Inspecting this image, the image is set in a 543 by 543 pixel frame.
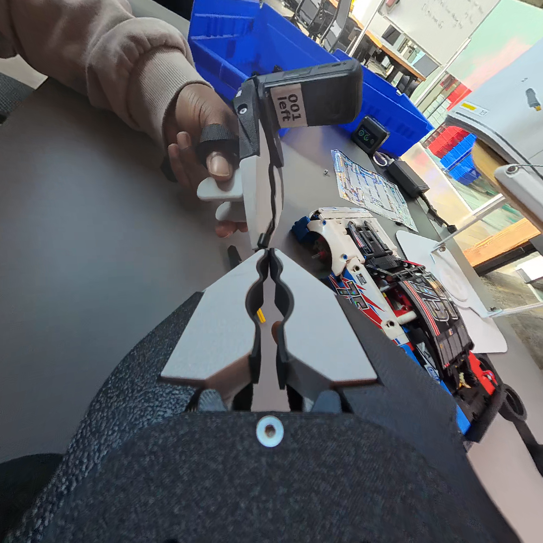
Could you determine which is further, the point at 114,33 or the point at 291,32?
the point at 291,32

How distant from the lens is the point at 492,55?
10.993 feet

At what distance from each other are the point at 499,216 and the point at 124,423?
5.47 meters

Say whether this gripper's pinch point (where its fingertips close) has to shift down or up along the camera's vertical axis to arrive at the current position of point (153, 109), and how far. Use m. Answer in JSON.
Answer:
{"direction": "up", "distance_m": 0.139}

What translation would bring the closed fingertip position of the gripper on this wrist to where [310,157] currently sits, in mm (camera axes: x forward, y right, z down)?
(285, 74, -204)

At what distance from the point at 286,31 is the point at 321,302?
705 mm

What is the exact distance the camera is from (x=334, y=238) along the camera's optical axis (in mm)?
255

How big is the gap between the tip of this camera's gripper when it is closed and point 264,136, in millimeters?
99

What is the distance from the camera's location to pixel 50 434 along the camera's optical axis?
0.407 ft

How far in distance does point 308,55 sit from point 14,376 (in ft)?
2.40

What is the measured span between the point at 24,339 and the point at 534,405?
1.928ft

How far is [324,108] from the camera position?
211 mm

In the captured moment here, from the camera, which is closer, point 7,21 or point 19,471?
point 19,471

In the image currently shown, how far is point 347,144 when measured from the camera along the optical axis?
1.850ft

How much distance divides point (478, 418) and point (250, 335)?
25.2 cm

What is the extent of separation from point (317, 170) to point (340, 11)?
141.65 inches

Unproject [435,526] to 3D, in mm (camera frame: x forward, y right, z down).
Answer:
(38, 27, 42)

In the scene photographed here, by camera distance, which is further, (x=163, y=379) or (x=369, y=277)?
(x=369, y=277)

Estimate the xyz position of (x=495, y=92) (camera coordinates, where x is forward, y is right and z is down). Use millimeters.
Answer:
(301, 297, -236)

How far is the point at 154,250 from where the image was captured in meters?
0.20

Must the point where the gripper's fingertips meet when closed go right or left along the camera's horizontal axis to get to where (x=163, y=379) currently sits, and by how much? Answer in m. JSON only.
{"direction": "left", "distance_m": 0.030}

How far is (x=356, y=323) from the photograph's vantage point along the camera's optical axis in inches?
3.21

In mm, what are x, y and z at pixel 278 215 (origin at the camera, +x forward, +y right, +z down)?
(186, 5, -46)

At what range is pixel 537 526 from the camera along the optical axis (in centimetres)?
22.7

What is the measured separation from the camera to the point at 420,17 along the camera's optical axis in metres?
2.10

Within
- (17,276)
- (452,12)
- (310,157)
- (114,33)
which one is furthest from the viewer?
(452,12)

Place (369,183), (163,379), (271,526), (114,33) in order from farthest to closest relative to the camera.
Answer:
(369,183) > (114,33) > (163,379) > (271,526)
